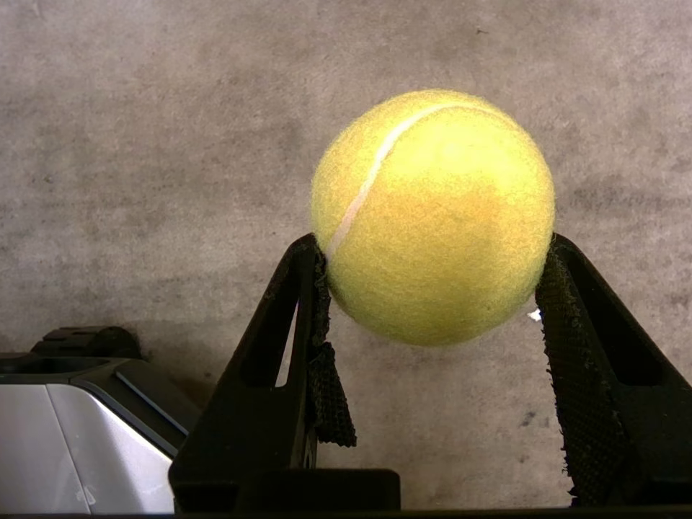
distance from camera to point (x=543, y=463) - 54 centimetres
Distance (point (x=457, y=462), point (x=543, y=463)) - 10 centimetres
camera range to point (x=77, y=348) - 49 centimetres
